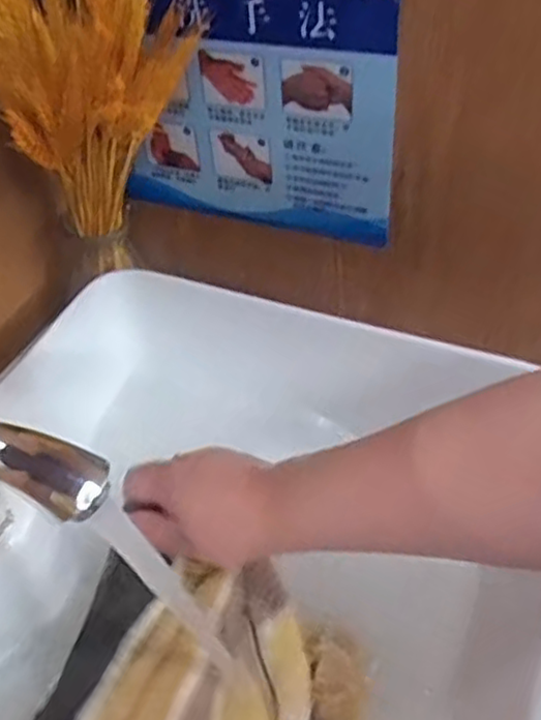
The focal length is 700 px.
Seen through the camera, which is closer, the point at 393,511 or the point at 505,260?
the point at 393,511

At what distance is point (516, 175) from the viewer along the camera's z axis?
0.485 metres

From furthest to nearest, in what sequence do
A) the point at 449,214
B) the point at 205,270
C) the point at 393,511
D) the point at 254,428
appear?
the point at 205,270 > the point at 254,428 > the point at 449,214 > the point at 393,511

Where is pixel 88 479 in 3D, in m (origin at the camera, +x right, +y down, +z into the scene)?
(-0.081, 0.053, 0.315)

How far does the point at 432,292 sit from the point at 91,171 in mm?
282

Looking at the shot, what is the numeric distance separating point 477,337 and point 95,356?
306mm

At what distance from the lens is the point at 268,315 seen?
0.537 meters

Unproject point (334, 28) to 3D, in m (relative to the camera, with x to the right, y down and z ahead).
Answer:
(0.042, -0.217, 0.446)

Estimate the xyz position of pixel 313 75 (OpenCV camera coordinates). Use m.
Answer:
(0.030, -0.198, 0.475)

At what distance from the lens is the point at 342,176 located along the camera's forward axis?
20.77 inches

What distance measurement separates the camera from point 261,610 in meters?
0.450

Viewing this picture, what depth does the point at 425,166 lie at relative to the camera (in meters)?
0.497

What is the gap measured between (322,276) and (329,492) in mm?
266

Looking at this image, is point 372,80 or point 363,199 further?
point 363,199

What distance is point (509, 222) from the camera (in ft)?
1.659

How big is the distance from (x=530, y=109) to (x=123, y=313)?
13.04 inches

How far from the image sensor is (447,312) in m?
0.567

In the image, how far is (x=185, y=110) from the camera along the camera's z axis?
1.767ft

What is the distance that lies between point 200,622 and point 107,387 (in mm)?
255

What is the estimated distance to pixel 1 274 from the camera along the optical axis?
0.596 meters

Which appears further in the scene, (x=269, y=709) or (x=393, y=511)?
(x=269, y=709)

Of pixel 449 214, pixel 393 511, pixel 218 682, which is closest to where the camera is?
pixel 393 511

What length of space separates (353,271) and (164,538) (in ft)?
0.886
